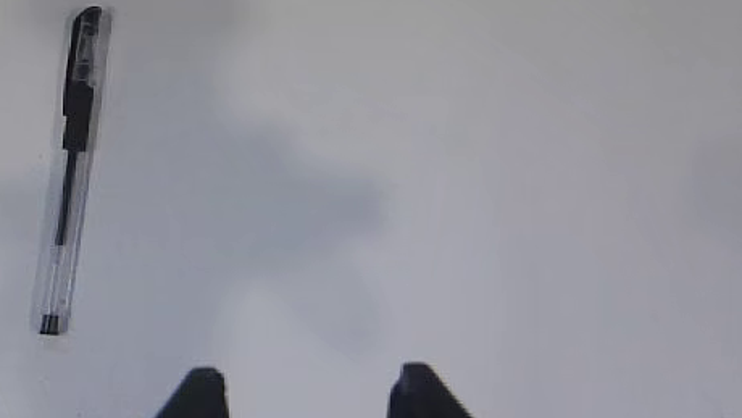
the pens @ column 70, row 163 depth along approach from fingertips (inches) = 9.4
the pens @ column 70, row 163 side relative to gripper (left/right) = left
